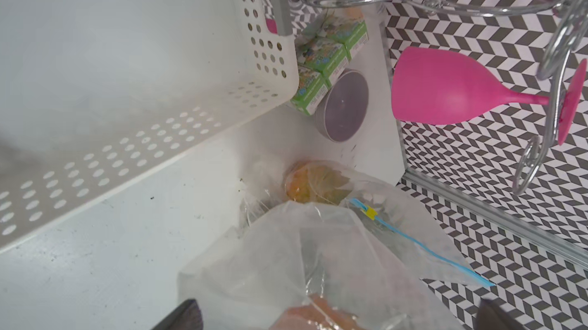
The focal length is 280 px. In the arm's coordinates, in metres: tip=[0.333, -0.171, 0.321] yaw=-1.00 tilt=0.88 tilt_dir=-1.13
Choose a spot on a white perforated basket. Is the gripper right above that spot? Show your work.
White perforated basket: at (98, 53)
Going straight down, the gripper lands at: (68, 85)
Gap right in the image ≈ 0.032 m
Gap up in the image ≈ 0.021 m
Image right, in the arm's axes = (cos(yaw), sin(yaw)) = (cos(-1.00), sin(-1.00)) = (0.540, -0.841)
Image up, in the arm's axes = (-sin(yaw), cos(yaw)) = (0.841, 0.540)
Move = gap right × image right + gap up × image up = 0.032 × (0.540, -0.841) + 0.021 × (0.841, 0.540) = (0.035, -0.016) m
Target = tip + move = (0.333, -0.171) + (0.035, -0.016) = (0.368, -0.187) m
Distance to move = √(0.035² + (-0.016)²) = 0.038 m
Lined up (within 0.02 m)? 0.038 ≥ 0.02, so no
